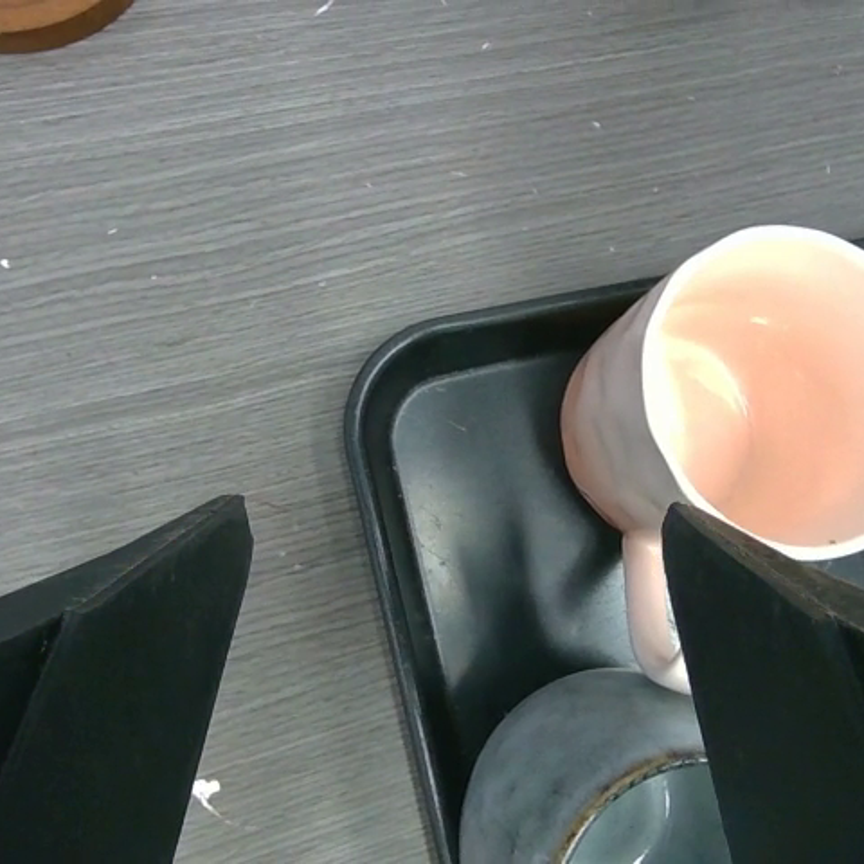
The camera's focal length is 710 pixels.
The sideways correction needed to align the end effector with the pink cup at pixel x=765, y=391 is 0.108 m right.
The grey-green cup at pixel x=591, y=774 is positioned to the gripper's right.
In this image, the depth of the pink cup at pixel x=765, y=391 is roughly 0.249 m.
The grey-green cup at pixel x=591, y=774 lies at roughly 0.164 m from the camera.
